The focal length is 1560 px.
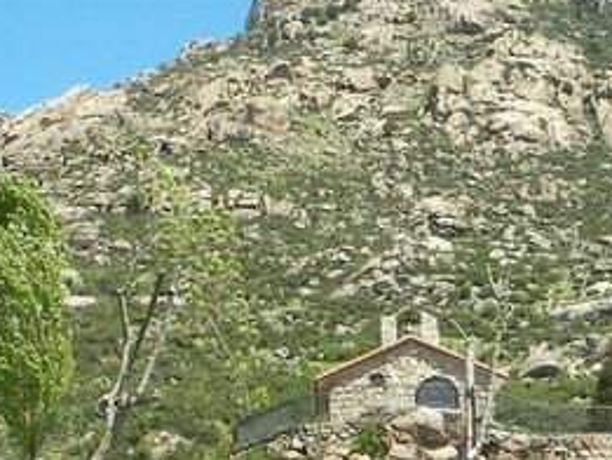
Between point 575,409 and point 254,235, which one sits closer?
point 575,409

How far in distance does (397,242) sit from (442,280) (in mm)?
6480

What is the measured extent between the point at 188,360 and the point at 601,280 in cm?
2165

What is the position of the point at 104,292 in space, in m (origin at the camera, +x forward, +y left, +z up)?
(65.12, 8.28, -2.58)

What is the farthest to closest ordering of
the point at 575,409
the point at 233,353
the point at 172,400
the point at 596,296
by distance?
the point at 596,296 > the point at 172,400 > the point at 575,409 > the point at 233,353

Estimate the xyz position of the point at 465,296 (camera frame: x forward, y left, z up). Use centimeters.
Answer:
(6809, -699, -293)

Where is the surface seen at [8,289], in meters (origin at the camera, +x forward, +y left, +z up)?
(34.03, 6.36, -1.29)

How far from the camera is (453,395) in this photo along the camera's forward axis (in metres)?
43.8

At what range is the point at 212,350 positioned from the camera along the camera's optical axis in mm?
60574

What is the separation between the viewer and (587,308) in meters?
67.2

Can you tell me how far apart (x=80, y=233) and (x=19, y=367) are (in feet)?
130

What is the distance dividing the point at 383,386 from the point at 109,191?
39.4 metres

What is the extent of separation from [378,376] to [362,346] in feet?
55.9

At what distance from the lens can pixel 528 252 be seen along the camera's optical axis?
7735 cm

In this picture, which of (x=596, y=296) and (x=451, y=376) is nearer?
(x=451, y=376)

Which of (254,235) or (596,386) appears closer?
(596,386)

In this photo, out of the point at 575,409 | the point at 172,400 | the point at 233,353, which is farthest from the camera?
the point at 172,400

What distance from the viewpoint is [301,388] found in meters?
54.8

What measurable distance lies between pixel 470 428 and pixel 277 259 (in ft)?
180

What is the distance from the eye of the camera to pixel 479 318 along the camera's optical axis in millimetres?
63915

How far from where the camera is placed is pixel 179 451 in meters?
50.4

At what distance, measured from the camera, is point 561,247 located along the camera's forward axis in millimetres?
78583

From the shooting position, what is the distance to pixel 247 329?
23618 mm
